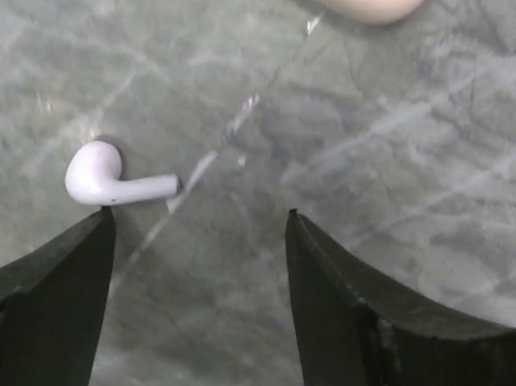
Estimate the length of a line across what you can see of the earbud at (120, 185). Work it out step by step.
Physical size: about 2.6 cm
Opposite edges: (70, 161), (150, 200)
Apparent size = sqrt((150 - 70)^2 + (200 - 161)^2) = 89 px
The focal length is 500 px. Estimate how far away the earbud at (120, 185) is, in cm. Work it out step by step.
Distance from the camera = focal length * physical size / apparent size = 500 * 2.6 / 89 = 14.6 cm
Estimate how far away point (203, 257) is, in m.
0.157
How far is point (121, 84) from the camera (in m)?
0.146
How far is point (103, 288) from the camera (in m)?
0.136
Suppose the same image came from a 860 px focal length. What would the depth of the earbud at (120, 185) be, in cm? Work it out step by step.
Distance from the camera = focal length * physical size / apparent size = 860 * 2.6 / 89 = 25.1 cm
